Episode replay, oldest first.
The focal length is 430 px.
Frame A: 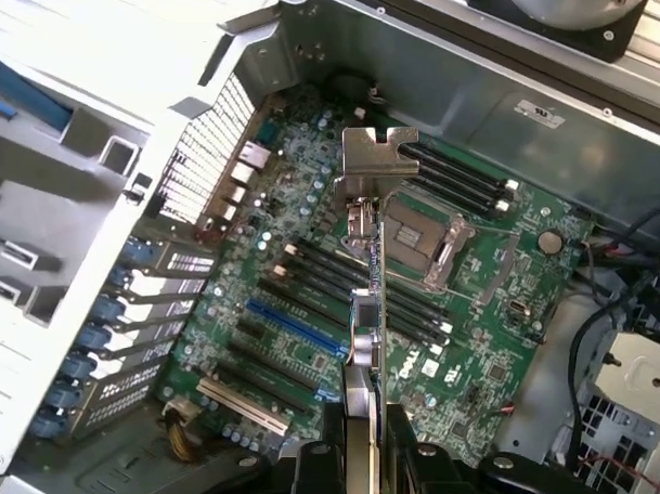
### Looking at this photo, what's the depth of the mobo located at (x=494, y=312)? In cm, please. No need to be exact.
36

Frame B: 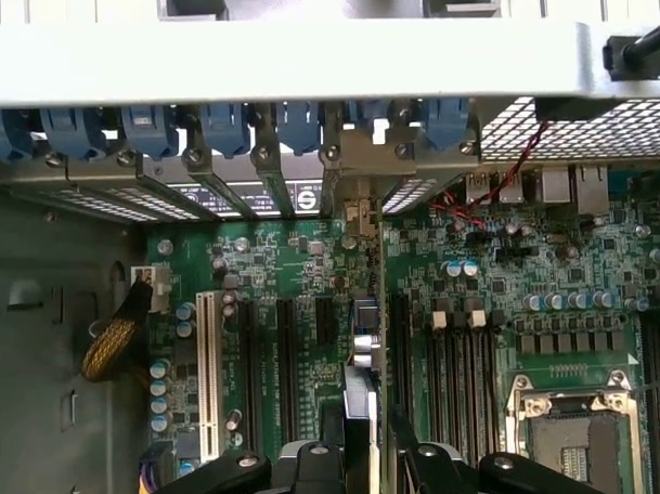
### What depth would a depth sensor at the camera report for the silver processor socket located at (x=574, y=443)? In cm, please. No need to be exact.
23

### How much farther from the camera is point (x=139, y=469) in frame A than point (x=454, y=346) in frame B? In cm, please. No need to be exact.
5

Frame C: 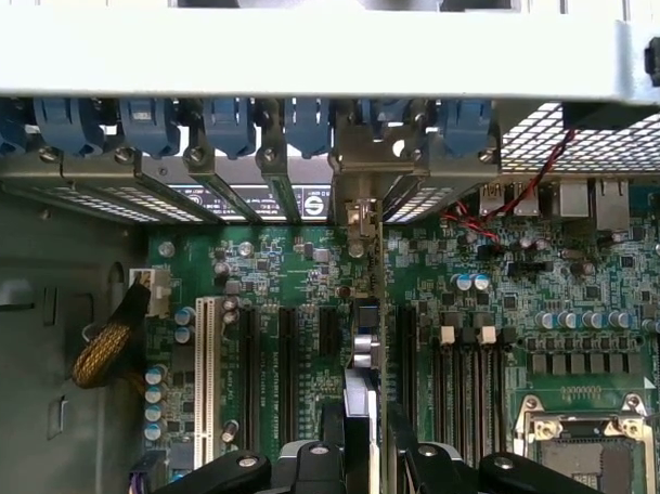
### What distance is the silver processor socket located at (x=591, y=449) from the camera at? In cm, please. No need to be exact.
22

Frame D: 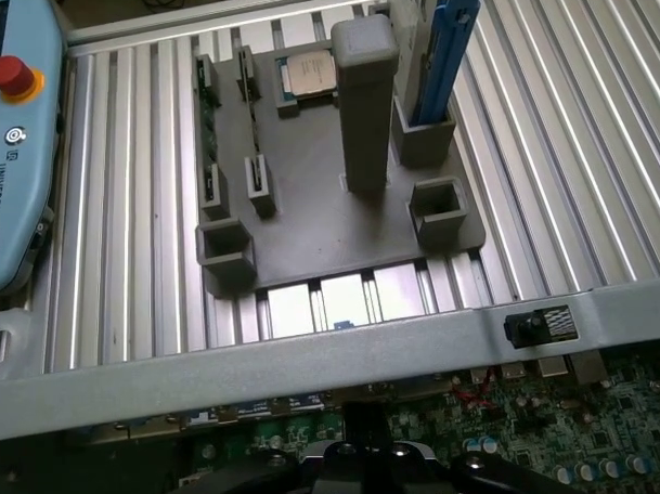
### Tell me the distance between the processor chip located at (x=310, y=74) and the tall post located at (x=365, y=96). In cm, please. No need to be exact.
15

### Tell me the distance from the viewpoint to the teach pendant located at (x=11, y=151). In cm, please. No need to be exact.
33

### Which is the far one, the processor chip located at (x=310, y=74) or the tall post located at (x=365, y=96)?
processor chip

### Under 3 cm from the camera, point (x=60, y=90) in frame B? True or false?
false

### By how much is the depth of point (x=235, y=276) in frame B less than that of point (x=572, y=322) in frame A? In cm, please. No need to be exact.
14

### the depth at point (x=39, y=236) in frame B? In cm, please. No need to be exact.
15

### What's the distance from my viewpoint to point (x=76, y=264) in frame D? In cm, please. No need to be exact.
34

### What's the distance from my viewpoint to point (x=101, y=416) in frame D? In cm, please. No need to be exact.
12

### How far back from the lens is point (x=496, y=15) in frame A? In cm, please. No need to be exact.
42

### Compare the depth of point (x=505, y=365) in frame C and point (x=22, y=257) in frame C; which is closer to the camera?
point (x=22, y=257) in frame C

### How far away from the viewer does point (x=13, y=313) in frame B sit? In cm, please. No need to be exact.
14

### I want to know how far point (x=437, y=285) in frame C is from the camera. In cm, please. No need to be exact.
23

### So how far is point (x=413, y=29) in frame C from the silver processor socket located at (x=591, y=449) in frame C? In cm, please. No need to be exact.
24

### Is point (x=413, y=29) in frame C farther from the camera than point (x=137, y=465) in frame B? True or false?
false

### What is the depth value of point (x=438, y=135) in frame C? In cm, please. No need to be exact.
12

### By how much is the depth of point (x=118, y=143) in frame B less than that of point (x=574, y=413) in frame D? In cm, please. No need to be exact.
12

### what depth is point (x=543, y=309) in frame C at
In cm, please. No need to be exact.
23

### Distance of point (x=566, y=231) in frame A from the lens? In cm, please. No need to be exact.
37

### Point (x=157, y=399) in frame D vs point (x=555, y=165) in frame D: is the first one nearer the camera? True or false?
true

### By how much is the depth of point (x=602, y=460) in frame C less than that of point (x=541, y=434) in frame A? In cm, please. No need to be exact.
14

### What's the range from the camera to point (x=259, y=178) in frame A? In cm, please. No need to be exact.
39

